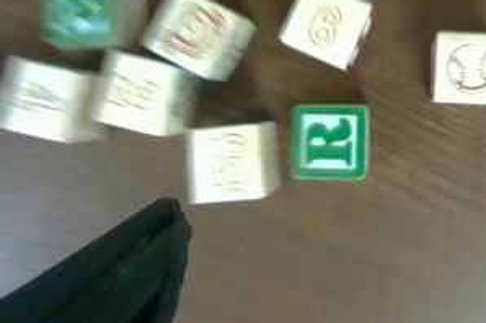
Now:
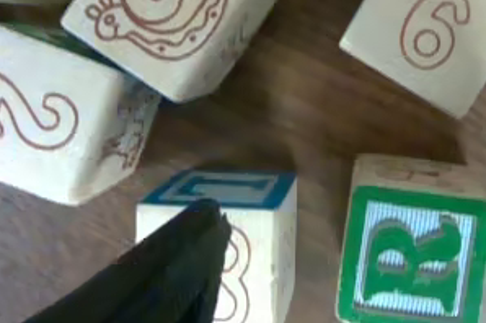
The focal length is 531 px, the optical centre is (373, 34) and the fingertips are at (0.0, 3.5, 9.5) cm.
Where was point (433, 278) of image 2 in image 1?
[339, 149]
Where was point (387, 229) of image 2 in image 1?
[313, 127]
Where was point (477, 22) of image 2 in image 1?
[346, 20]
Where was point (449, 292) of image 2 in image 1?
[348, 155]
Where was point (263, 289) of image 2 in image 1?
[254, 165]
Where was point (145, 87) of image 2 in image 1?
[191, 73]
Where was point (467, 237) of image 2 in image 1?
[354, 127]
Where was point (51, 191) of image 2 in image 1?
[152, 130]
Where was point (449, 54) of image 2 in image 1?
[334, 38]
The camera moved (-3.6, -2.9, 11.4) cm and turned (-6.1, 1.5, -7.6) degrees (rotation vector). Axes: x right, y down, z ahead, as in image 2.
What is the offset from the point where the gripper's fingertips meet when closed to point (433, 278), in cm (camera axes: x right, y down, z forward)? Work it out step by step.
In image 1: (339, 149)
Lens distortion: small
Corrected for the turn = (339, 149) rotated by (6.1, -1.5, 7.6) degrees = (315, 85)
Disparity in y = 85 − 278 = -193 px
Pixels from centre = 85 − 34 = 51 px
Depth = (focal length × move down − pixels from centre × move ahead) / disparity = (531 × (-2.9) − 51 × 11.4) / (-193) = (-1539.9 − 581.4) / (-193) = -2121.3 / (-193) = 11.0 cm
Right of the camera = (x − centre x) × depth / focal length = (433 − 373) × 11.0 / 531 = 1.2 cm
Down from the camera = (y − centre y) × depth / focal length = (278 − 34) × 11.0 / 531 = 5.1 cm
From the fingertips = (right, down, depth) − fingertips = (1.2, 5.1, 11.0) − (0.0, 3.5, 9.5) = (1.2, 1.6, 1.5) cm
Between the fingers? no
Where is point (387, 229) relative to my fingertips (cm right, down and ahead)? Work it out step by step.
In image 1: (313, 127)
Lens distortion: small
Corrected for the turn = (313, 127) rotated by (6.1, -1.5, 7.6) degrees = (292, 60)
Disparity in y = 60 − 229 = -169 px
Pixels from centre = 60 − 34 = 26 px
Depth = (focal length × move down − pixels from centre × move ahead) / disparity = (531 × (-2.9) − 26 × 11.4) / (-169) = (-1539.9 − 296.4) / (-169) = -1836.3 / (-169) = 10.9 cm
Right of the camera = (x − centre x) × depth / focal length = (387 − 373) × 10.9 / 531 = 0.3 cm
Down from the camera = (y − centre y) × depth / focal length = (229 − 34) × 10.9 / 531 = 4.0 cm
From the fingertips = (right, down, depth) − fingertips = (0.3, 4.0, 10.9) − (0.0, 3.5, 9.5) = (0.3, 0.5, 1.4) cm
Between the fingers? maybe
